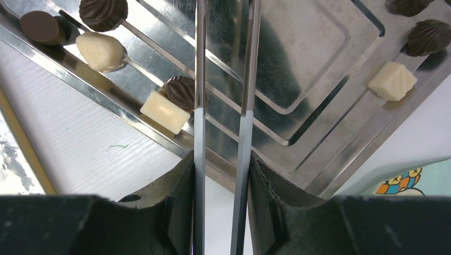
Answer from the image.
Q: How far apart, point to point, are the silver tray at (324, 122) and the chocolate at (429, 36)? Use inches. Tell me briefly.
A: The distance of the silver tray at (324, 122) from the chocolate at (429, 36) is about 4.2 inches.
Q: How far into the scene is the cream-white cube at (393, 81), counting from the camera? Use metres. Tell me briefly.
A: From the lens, the cream-white cube at (393, 81) is about 0.191 metres away.
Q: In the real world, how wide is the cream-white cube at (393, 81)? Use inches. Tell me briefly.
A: The cream-white cube at (393, 81) has a width of 1.1 inches.
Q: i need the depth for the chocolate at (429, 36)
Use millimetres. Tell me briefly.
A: The chocolate at (429, 36) is at a depth of 188 millimetres.
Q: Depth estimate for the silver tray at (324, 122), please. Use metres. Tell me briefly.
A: The distance between the lens and the silver tray at (324, 122) is 0.213 metres.
